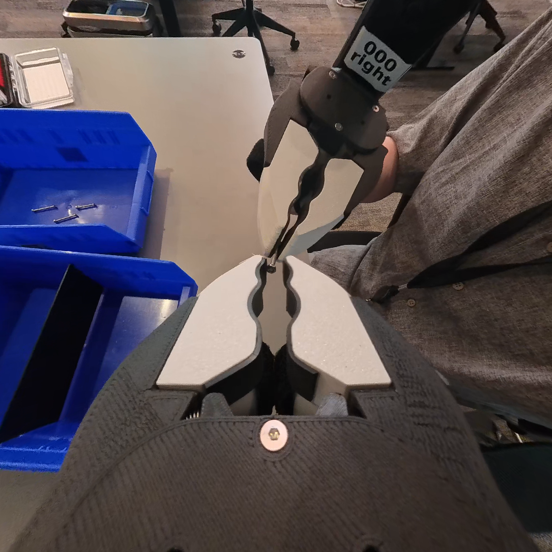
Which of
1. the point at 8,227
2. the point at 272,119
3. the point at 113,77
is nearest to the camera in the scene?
the point at 272,119

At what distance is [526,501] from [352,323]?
46.8 cm

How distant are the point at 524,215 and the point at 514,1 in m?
3.964

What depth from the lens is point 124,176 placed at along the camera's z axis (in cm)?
44.5

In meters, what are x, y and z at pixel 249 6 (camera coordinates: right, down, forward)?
(-0.181, -1.818, 1.562)

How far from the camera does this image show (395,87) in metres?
1.737

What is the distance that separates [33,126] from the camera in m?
0.375

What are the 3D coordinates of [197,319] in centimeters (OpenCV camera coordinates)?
(-2.9, 1.6, 8.4)

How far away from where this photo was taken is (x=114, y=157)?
431 mm

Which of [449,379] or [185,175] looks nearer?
[449,379]

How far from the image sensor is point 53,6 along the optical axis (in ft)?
5.902

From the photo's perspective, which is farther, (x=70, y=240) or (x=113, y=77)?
(x=113, y=77)

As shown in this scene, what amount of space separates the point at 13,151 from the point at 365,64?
0.582 m

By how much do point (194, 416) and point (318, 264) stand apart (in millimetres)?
495

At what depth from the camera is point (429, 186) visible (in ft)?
1.031

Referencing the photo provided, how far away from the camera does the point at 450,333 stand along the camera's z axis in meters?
0.292

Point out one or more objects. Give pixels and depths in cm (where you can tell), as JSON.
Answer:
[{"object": "clear plastic case", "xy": [44, 77]}, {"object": "grey table", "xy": [194, 134], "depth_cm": 49.8}]

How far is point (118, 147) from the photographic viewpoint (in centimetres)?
41.4
